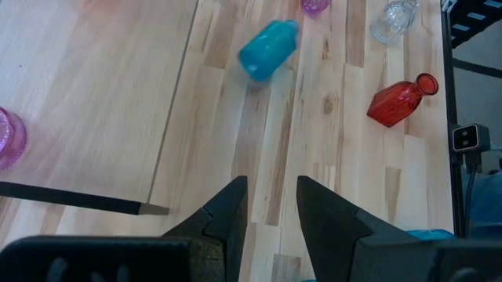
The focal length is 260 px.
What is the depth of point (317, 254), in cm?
8.4
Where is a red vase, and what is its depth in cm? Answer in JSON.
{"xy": [396, 101], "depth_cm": 42.5}
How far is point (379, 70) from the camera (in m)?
0.51
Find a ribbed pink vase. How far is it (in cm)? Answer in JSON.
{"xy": [12, 130], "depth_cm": 22.5}
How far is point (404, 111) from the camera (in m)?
0.43
